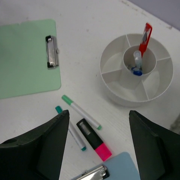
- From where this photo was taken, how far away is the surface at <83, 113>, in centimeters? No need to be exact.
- 36 centimeters
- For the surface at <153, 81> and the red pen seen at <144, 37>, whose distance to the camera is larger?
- The surface at <153, 81>
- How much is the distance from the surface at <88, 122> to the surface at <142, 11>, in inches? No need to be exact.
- 14 inches
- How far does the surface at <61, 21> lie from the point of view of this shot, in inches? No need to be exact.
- 17 inches
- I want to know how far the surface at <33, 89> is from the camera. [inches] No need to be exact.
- 15 inches
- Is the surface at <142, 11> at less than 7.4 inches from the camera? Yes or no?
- No
